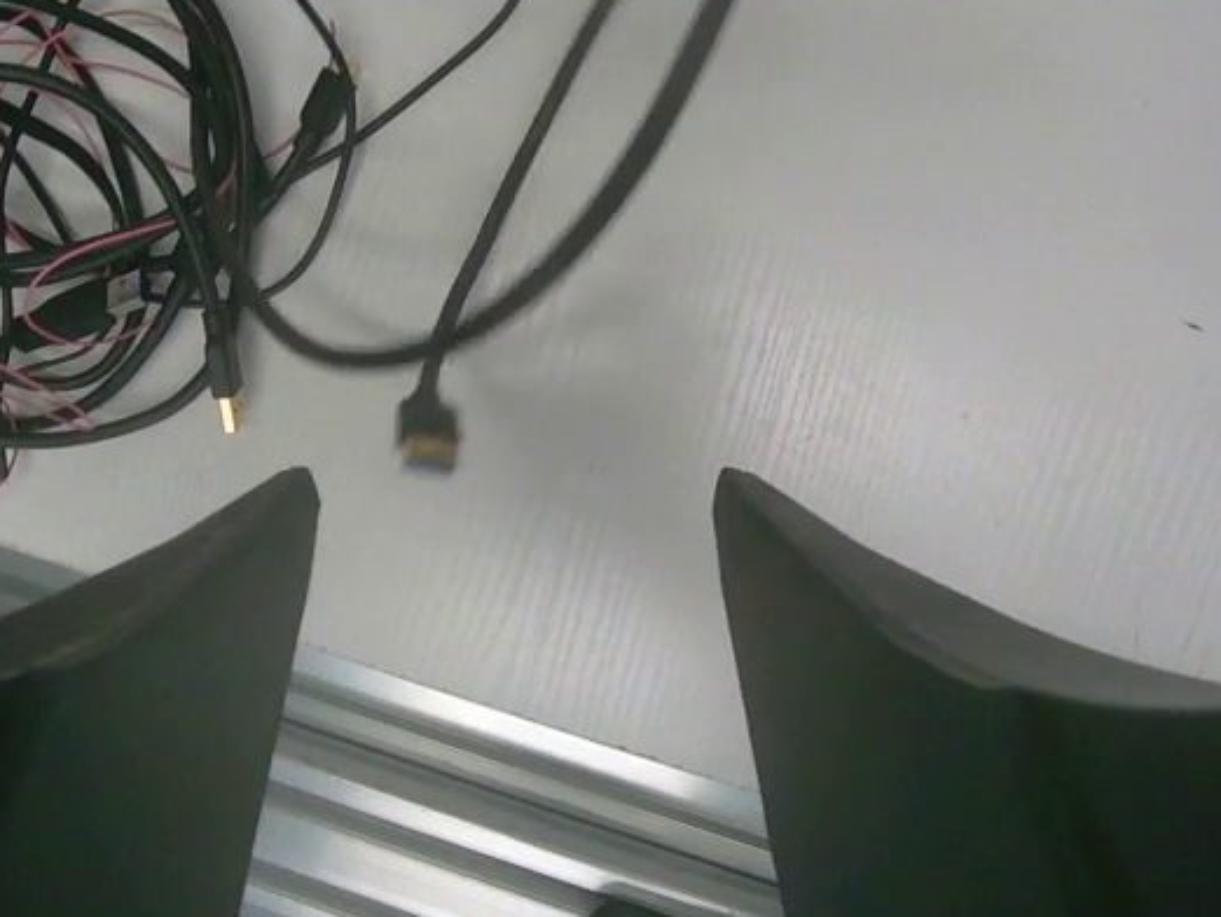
Is the plug seen at (x=429, y=438)'s width under 1 centimetre?
A. Yes B. No
Answer: B.
Give me the depth of the plug seen at (x=429, y=438).
A. 8.7 centimetres B. 30.6 centimetres C. 16.3 centimetres
Answer: B.
